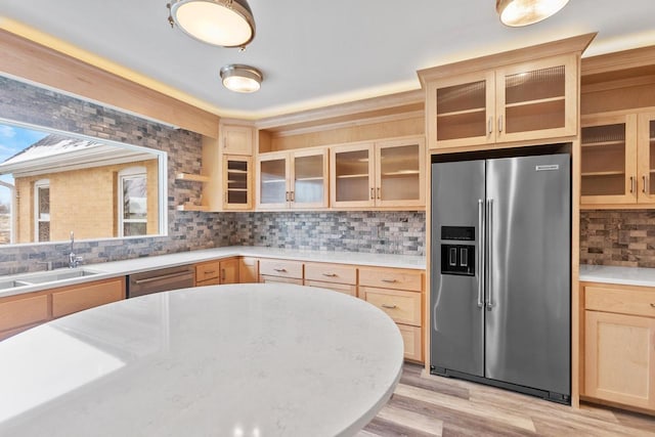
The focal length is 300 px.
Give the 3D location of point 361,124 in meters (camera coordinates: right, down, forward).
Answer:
(0.38, -1.04, 3.32)

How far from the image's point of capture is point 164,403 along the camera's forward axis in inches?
22.5

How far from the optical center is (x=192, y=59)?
7.48ft

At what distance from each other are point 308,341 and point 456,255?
1790 mm

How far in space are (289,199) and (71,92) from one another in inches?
77.9

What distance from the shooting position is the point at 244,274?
3.25m

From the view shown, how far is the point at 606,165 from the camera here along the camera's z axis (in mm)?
2277

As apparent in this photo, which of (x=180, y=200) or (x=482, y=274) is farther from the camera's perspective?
(x=180, y=200)

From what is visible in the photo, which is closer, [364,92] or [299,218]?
[364,92]

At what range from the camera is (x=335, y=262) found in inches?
109

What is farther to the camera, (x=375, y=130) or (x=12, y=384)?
(x=375, y=130)

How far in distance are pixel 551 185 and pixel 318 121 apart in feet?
7.42

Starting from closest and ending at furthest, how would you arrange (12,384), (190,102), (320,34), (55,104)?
1. (12,384)
2. (320,34)
3. (55,104)
4. (190,102)

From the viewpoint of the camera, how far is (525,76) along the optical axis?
7.14 feet

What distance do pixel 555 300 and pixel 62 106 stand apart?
3941mm

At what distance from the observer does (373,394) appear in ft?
2.00

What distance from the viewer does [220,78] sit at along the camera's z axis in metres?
2.58

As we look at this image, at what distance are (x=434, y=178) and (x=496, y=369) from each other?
1.48m

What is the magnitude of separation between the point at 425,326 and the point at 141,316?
6.89 ft

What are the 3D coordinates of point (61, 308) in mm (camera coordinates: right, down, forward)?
(-1716, 582, 1938)

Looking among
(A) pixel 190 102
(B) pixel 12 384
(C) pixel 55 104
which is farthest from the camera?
(A) pixel 190 102

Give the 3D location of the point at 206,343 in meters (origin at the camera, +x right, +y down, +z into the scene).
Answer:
(-0.35, 0.36, 0.86)

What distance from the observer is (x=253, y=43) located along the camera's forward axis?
6.84 ft
